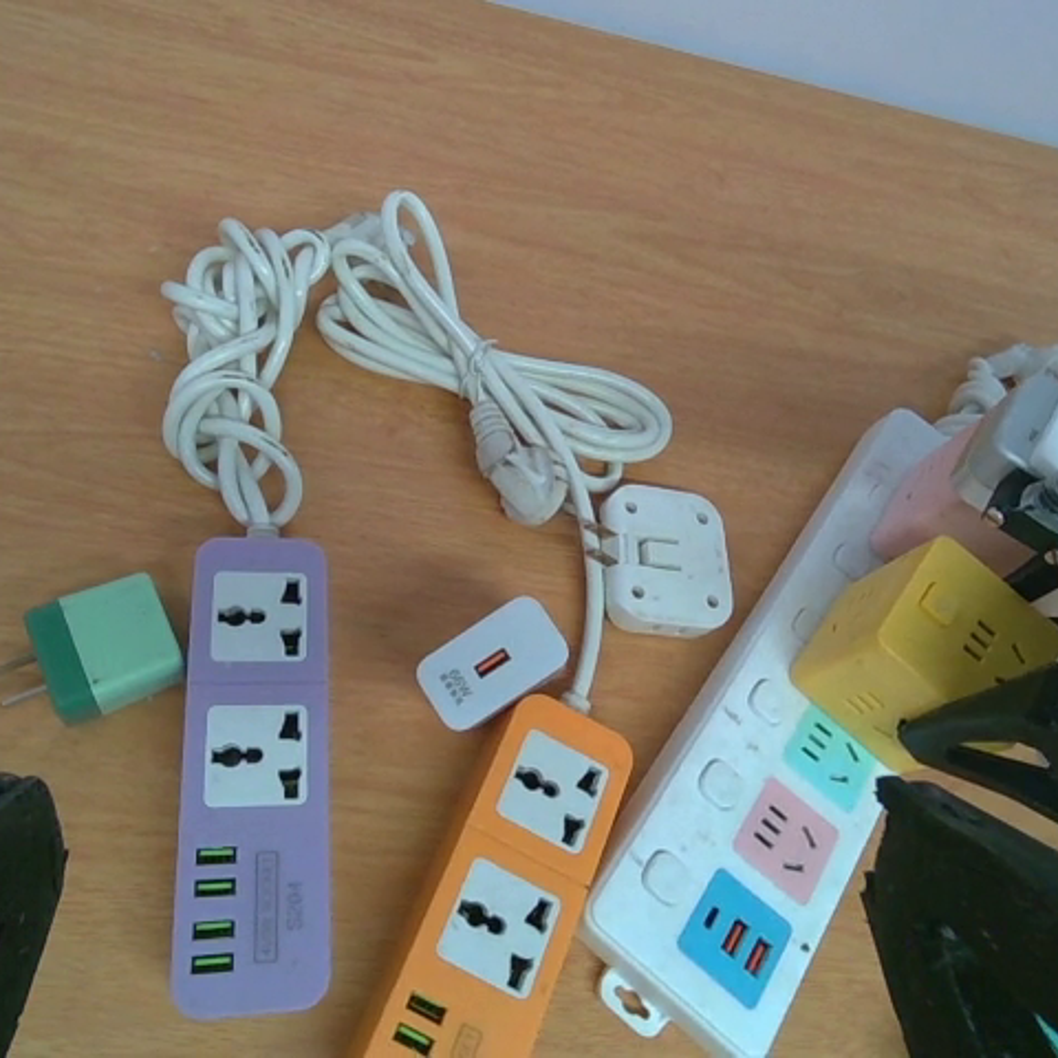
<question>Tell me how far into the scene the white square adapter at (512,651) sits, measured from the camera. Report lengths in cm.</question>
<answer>29.8</answer>
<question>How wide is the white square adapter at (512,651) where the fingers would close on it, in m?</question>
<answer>0.029</answer>
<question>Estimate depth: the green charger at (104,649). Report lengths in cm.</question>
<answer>29.8</answer>
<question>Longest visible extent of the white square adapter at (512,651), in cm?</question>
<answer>5.0</answer>
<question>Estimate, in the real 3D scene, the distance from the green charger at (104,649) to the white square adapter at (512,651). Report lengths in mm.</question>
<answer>141</answer>
